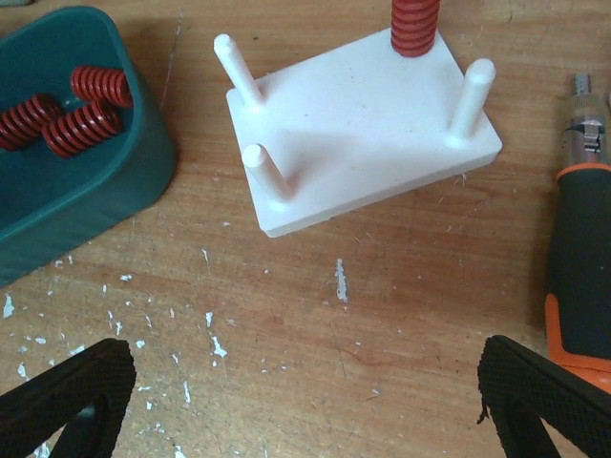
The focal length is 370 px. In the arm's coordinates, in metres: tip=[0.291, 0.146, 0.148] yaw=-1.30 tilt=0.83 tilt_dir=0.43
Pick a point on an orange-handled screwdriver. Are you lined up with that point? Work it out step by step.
Orange-handled screwdriver: pixel (578, 302)
Going straight down, the gripper lands at: (350, 358)
Gap right in the picture ≈ 0.113 m
Gap up in the picture ≈ 0.024 m
Picture right, in the arm's axes = (cos(yaw), sin(yaw)) = (cos(-1.30), sin(-1.30)) = (0.267, -0.964)
Picture up, in the arm's axes = (-sin(yaw), cos(yaw)) = (0.964, 0.267)
Move = gap right × picture right + gap up × picture up = 0.113 × (0.267, -0.964) + 0.024 × (0.964, 0.267) = (0.053, -0.103) m
Goal = tip + move = (0.291, 0.146) + (0.053, -0.103) = (0.344, 0.043) m
Distance to move = √(0.053² + (-0.103)²) = 0.116 m
Lined up (within 0.02 m)? 0.116 ≥ 0.02, so no
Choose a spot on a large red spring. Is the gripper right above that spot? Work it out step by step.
Large red spring: pixel (414, 18)
Going straight down, the gripper lands at: (350, 358)
Gap right in the picture ≈ 0.054 m
Gap up in the picture ≈ 0.198 m
Picture right, in the arm's axes = (cos(yaw), sin(yaw)) = (cos(-1.30), sin(-1.30)) = (0.267, -0.964)
Picture up, in the arm's axes = (-sin(yaw), cos(yaw)) = (0.964, 0.267)
Move = gap right × picture right + gap up × picture up = 0.054 × (0.267, -0.964) + 0.198 × (0.964, 0.267) = (0.205, 0.001) m
Goal = tip + move = (0.291, 0.146) + (0.205, 0.001) = (0.496, 0.147) m
Distance to move = √(0.205² + 0.001²) = 0.205 m
Lined up (within 0.02 m)? 0.205 ≥ 0.02, so no
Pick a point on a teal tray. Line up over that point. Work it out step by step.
Teal tray: pixel (58, 202)
Going straight down, the gripper lands at: (350, 358)
Gap right in the picture ≈ -0.162 m
Gap up in the picture ≈ 0.086 m
Picture right, in the arm's axes = (cos(yaw), sin(yaw)) = (cos(-1.30), sin(-1.30)) = (0.267, -0.964)
Picture up, in the arm's axes = (-sin(yaw), cos(yaw)) = (0.964, 0.267)
Move = gap right × picture right + gap up × picture up = -0.162 × (0.267, -0.964) + 0.086 × (0.964, 0.267) = (0.040, 0.179) m
Goal = tip + move = (0.291, 0.146) + (0.040, 0.179) = (0.331, 0.325) m
Distance to move = √(0.040² + 0.179²) = 0.183 m
Lined up before the move (within 0.02 m)? 0.183 ≥ 0.02, so no
